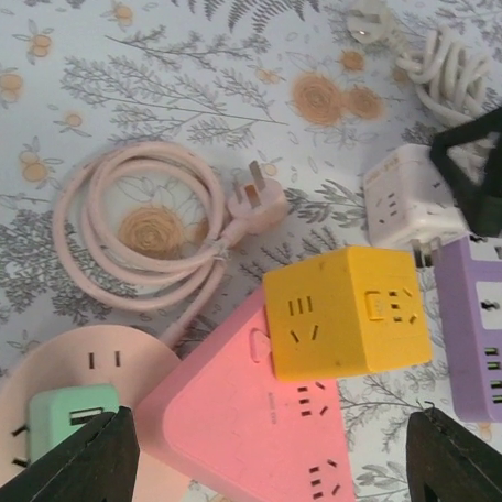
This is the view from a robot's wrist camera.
[request] Supposing the image were spun a quarter turn twice, would the round pink socket lie to the left or right of the pink power strip?
[reply] Right
[request] To help a person at the camera spot the pink power strip, should I tell them it's right or left of the round pink socket?
[reply] Right
[request] Would a person facing the camera need to reach to their right to get the green adapter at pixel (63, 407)?
[reply] Yes
[request] Would turning the camera right swing it toward or away from the green adapter?
[reply] Away from
